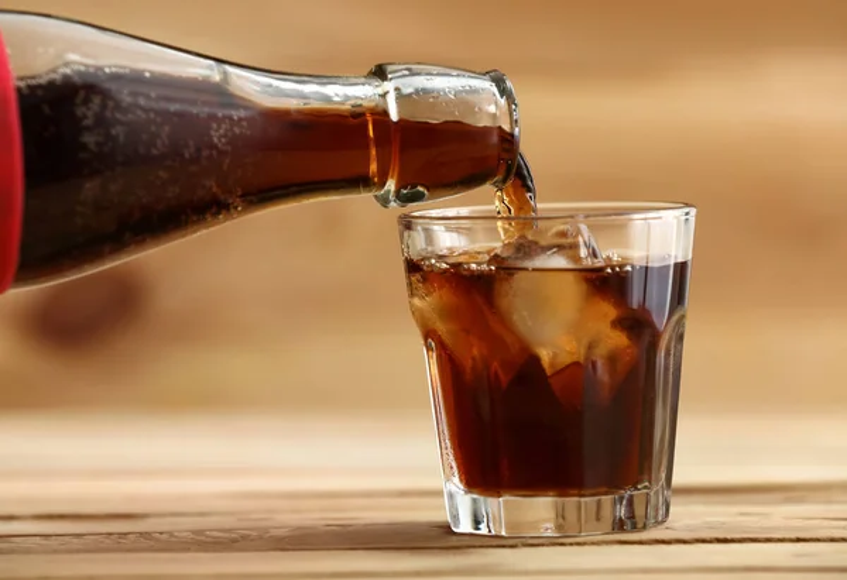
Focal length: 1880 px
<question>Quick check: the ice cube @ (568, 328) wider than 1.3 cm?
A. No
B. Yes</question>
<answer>B</answer>
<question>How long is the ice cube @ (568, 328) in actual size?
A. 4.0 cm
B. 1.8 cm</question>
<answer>A</answer>
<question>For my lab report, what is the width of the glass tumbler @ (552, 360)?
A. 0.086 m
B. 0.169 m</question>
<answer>A</answer>
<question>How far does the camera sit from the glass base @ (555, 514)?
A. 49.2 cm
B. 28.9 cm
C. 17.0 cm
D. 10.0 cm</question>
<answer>A</answer>
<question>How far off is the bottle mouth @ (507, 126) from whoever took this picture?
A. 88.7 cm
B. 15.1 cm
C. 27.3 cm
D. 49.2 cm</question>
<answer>D</answer>
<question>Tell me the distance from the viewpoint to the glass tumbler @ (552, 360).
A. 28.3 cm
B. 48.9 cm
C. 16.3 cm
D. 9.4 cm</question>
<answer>B</answer>
